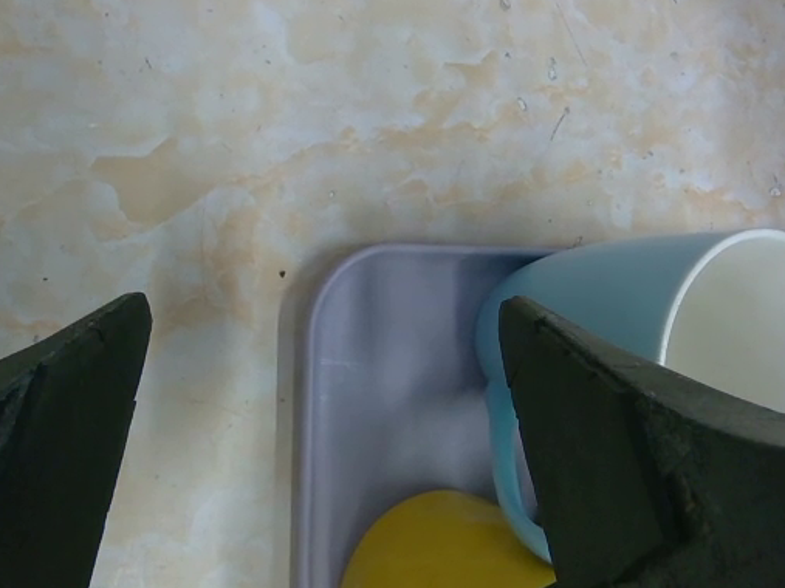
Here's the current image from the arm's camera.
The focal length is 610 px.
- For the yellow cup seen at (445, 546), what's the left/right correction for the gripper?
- 3.9 cm to the right
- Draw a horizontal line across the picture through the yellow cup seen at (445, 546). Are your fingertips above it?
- yes
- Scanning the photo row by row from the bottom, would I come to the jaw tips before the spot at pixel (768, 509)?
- no
